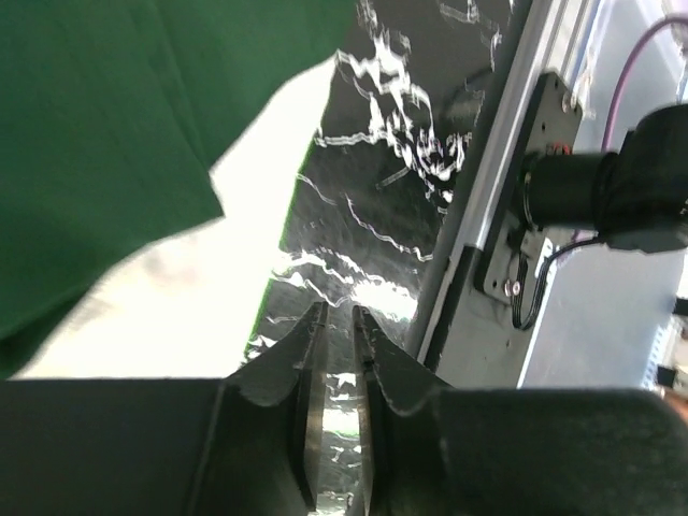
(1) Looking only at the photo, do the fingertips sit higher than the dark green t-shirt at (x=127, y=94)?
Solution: no
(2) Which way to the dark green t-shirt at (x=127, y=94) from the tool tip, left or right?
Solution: left
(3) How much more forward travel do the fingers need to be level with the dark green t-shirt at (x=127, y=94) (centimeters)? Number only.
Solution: 7.7
